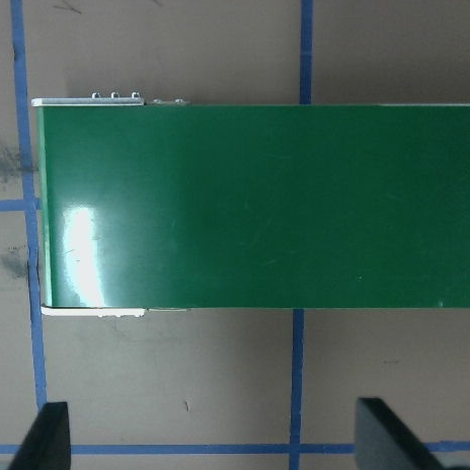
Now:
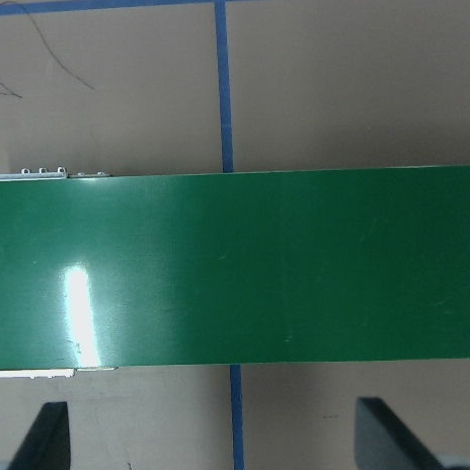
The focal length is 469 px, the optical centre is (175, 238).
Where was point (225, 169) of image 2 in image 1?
[303, 101]
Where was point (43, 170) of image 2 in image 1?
[115, 95]
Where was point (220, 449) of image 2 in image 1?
[278, 390]
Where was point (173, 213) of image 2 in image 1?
[257, 147]
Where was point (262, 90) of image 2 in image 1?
[348, 14]
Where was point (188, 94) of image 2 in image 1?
[267, 16]
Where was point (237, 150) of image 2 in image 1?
[316, 81]
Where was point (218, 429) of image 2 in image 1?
[277, 371]
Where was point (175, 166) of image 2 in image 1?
[248, 97]
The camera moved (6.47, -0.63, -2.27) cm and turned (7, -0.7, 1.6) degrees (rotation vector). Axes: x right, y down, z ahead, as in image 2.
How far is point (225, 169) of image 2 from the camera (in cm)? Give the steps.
Same point in image 1: (303, 101)
Lens distortion: small
Without the rotation = (303, 101) rotated by (-7, 0.7, -1.6) degrees = (303, 158)
Parallax in x = 303 - 225 = 78 px
Pixels from centre = 303 - 175 = 128 px
Depth = (focal length * move right - pixels from centre * move ahead) / parallax = (469 * 6.47 - 128 * (-2.27)) / 78 = (3034.43 - (-290.56)) / 78 = 3324.99 / 78 = 42.6 cm
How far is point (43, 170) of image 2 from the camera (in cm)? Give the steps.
Same point in image 1: (115, 95)
Lens distortion: small
Without the rotation = (115, 95) rotated by (-7, 0.7, -1.6) degrees = (119, 157)
Parallax in x = 119 - 43 = 76 px
Pixels from centre = 119 - 175 = -56 px
Depth = (focal length * move right - pixels from centre * move ahead) / parallax = (469 * 6.47 - (-56) * (-2.27)) / 76 = (3034.43 - 127.12) / 76 = 2907.31 / 76 = 38.3 cm
